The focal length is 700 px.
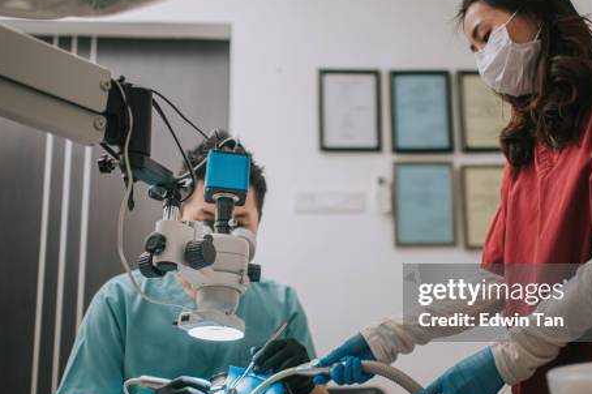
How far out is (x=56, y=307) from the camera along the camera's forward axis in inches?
99.3

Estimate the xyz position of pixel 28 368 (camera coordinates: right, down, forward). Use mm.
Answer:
(-933, 598, 2464)

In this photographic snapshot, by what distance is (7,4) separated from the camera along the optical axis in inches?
42.3

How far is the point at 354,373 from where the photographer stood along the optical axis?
1258 mm

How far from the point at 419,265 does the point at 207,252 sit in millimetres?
1384

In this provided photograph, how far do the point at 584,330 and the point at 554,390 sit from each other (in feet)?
1.73

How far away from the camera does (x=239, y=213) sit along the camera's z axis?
1728 millimetres

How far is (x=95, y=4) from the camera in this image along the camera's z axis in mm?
1089

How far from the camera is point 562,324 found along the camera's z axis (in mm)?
1059

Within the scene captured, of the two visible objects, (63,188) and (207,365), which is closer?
(207,365)

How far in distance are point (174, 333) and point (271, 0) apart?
1464 millimetres

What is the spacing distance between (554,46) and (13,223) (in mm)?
2014

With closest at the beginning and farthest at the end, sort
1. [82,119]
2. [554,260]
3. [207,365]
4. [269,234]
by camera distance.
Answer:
[82,119]
[554,260]
[207,365]
[269,234]

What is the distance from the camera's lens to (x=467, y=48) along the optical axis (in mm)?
2630

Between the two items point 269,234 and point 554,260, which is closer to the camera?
point 554,260

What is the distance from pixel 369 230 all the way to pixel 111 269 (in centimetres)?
95

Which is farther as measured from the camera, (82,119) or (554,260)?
(554,260)

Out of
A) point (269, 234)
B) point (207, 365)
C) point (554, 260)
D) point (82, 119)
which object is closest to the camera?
point (82, 119)

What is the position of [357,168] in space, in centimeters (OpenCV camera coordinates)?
(22, -10, 251)

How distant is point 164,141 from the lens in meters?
2.45

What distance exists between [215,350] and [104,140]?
2.53 feet

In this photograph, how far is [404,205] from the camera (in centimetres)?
247

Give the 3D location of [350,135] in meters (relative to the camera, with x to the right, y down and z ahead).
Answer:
(0.20, -0.23, 2.53)
